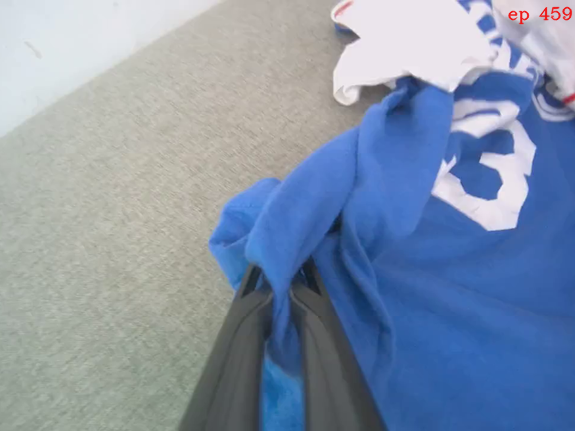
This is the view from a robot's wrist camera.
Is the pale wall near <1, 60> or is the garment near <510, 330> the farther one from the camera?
The farther one is the pale wall.
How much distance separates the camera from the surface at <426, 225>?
Depth: 14.3 centimetres.
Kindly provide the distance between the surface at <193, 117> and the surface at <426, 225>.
Best guess: 17.6 centimetres.
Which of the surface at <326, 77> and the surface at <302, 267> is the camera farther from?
The surface at <326, 77> is the more distant one.
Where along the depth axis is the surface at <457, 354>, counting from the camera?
The surface at <457, 354> sits about 12.1 centimetres away.
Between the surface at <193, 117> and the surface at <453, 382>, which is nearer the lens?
The surface at <453, 382> is nearer.
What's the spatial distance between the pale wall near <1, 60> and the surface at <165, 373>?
Best guess: 38.1 centimetres.
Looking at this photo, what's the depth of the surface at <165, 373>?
The depth is 13.8 centimetres.
